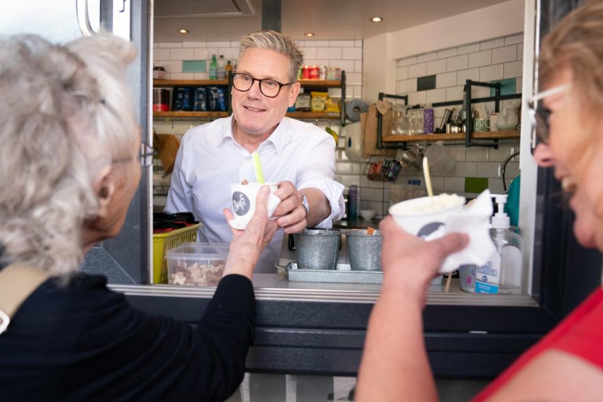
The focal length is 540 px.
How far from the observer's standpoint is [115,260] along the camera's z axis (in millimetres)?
1370

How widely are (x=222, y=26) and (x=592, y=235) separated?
473 cm

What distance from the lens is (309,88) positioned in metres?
5.37

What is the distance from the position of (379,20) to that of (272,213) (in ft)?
12.3

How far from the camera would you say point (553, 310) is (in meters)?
1.25

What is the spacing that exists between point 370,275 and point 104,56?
86 centimetres

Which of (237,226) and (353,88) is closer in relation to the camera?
(237,226)

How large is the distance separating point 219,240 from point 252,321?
1.31m

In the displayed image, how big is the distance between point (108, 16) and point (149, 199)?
46cm

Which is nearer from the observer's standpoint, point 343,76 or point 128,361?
point 128,361

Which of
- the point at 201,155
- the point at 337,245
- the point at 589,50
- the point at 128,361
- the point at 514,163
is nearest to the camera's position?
the point at 589,50

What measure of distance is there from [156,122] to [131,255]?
4.68m

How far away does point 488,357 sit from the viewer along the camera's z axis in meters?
1.26

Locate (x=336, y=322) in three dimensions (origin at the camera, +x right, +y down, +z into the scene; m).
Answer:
(0.08, 0.28, 1.26)

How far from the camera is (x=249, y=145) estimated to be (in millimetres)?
2479

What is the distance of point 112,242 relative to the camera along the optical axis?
4.49 ft

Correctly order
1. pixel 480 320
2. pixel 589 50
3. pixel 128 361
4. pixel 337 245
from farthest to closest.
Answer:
pixel 337 245
pixel 480 320
pixel 128 361
pixel 589 50

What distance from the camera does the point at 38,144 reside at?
746 mm

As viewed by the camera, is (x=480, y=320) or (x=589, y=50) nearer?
(x=589, y=50)

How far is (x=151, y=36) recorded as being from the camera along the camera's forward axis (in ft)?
4.50

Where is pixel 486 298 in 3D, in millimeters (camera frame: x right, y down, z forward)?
(438, 231, 1289)

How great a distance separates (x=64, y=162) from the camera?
77 centimetres

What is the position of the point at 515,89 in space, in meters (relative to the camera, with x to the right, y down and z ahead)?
(1.69, -0.88, 4.29)
